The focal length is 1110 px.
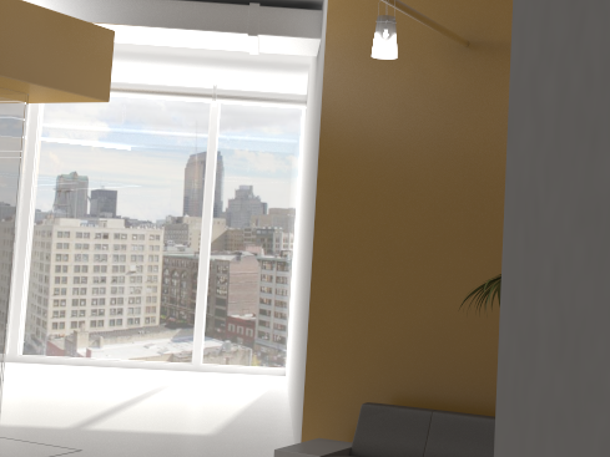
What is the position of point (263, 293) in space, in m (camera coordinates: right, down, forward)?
(-0.65, 1.03, 17.88)

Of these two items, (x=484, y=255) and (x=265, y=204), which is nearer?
(x=484, y=255)

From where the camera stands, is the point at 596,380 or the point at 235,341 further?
the point at 235,341

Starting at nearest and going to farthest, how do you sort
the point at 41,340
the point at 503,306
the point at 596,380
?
the point at 596,380, the point at 503,306, the point at 41,340

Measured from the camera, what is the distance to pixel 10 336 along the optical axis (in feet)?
58.2

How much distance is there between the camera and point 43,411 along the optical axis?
42.2 ft

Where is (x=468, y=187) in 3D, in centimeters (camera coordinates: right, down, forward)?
(136, -34, 918)

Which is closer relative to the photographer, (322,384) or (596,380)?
(596,380)

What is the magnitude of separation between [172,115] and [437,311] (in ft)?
31.4

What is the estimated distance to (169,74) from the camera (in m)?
16.5

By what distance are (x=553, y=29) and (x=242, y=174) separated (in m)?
16.5

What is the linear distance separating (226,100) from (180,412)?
14.5 feet

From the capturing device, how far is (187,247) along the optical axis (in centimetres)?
1787

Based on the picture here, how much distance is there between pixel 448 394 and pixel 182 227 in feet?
30.6

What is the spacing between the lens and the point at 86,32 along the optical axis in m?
10.3

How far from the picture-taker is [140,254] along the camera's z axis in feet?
58.5

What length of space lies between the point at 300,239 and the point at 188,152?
4.17 metres

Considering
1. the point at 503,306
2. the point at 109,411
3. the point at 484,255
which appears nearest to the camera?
the point at 503,306

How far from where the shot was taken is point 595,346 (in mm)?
1246

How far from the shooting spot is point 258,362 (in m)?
17.9

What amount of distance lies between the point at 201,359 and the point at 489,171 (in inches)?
379

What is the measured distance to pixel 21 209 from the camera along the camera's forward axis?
17784 mm

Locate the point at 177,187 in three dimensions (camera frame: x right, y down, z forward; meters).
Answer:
(-2.04, -0.67, 17.87)
